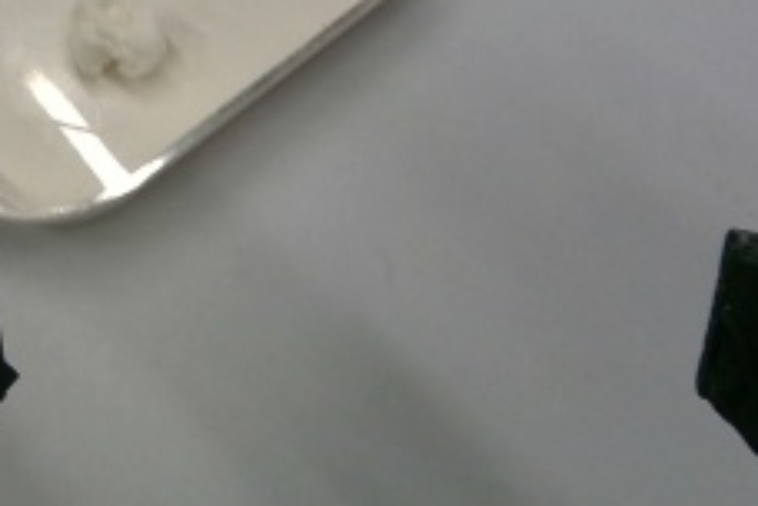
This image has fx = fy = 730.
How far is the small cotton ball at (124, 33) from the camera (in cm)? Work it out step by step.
Physical size ≈ 2.3 cm
Opposite edges: (71, 29), (164, 37)
Size in pixels = √((164 - 71)² + (37 - 29)²) = 93 px
Distance = focal length · physical size / size in pixels = 730 · 2.3 / 93 = 18.1 cm
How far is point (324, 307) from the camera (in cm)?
16.0
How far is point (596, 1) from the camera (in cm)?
20.5
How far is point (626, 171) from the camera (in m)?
0.179
